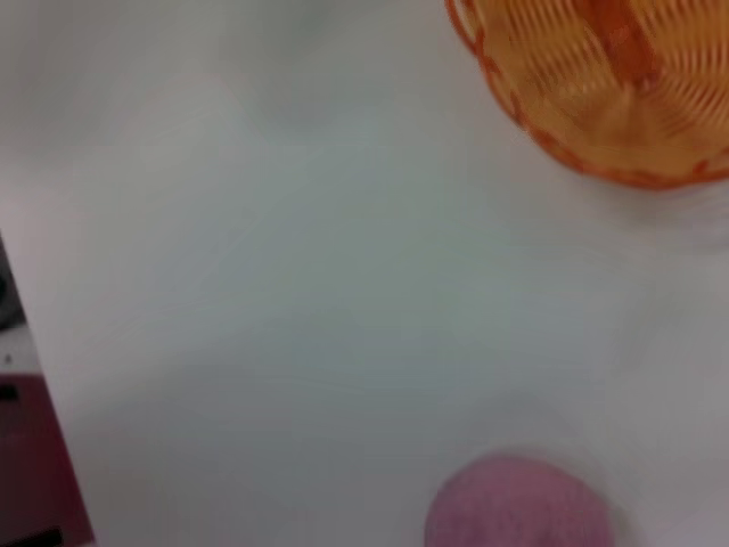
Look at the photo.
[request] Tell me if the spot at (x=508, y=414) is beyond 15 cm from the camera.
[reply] yes
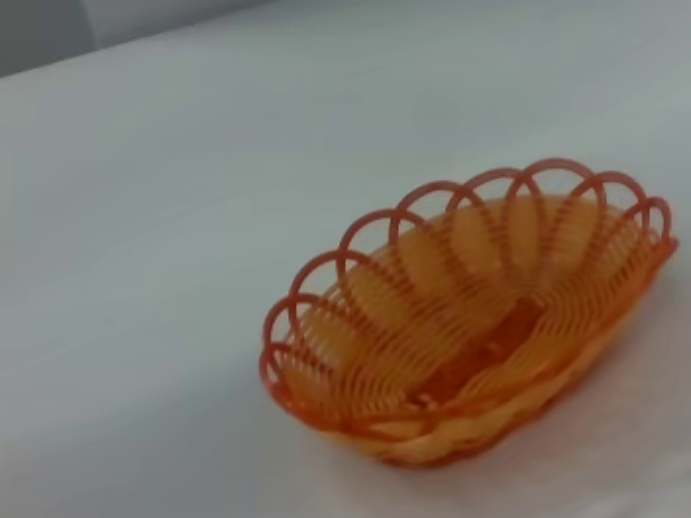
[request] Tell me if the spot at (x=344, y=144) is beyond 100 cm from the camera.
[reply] no
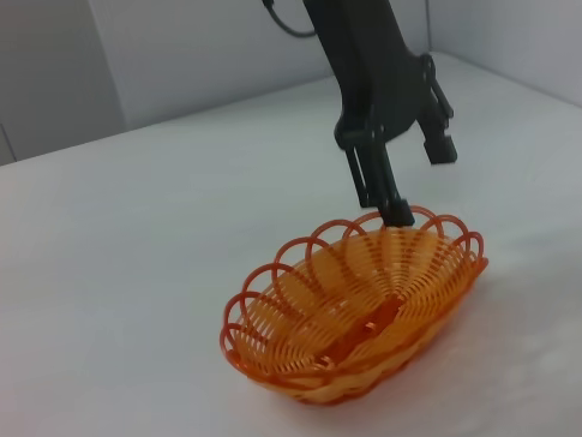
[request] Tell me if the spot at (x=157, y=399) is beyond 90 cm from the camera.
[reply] no
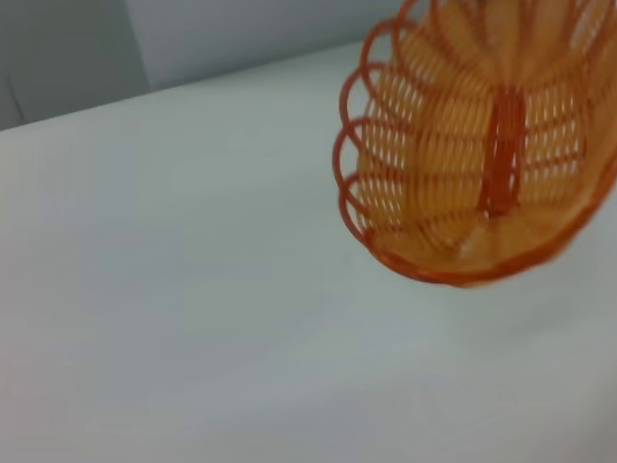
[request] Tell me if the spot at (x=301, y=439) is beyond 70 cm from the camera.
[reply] no
